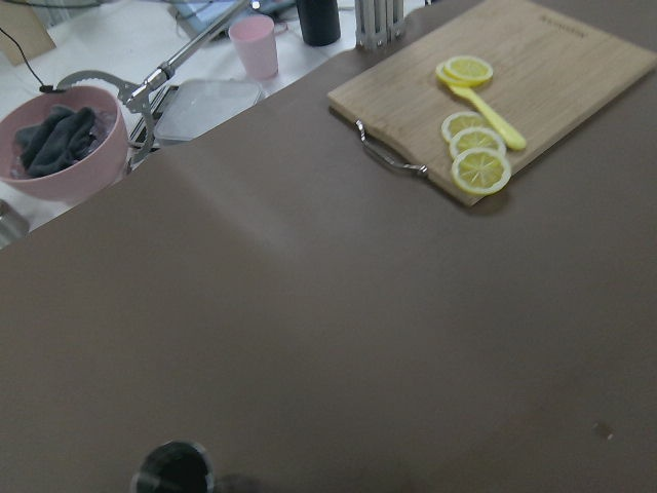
How far is the surface at (396, 399) from where the picture was taken?
A: 8 inches
B: 15 inches
Answer: B: 15 inches
From the camera, how far is the surface at (506, 146)?
A: 19 inches
B: 39 inches
Answer: A: 19 inches
The surface at (16, 125) nearer to the lens than the surface at (382, 108)?
A: Yes
B: No
Answer: B: No
21 inches: is the surface at (258, 391) farther than that from the camera?
A: No
B: Yes
Answer: A: No
Can you tell how far the surface at (415, 251) is from the camera?
A: 7 inches
B: 11 inches
C: 28 inches
D: 18 inches
Answer: D: 18 inches
What's the camera's distance to the surface at (197, 426)?
A: 5 inches
B: 11 inches
C: 7 inches
D: 16 inches
Answer: D: 16 inches
How much is the distance from the surface at (396, 399) to the surface at (258, 391)?
A: 3 inches
B: 5 inches
Answer: B: 5 inches
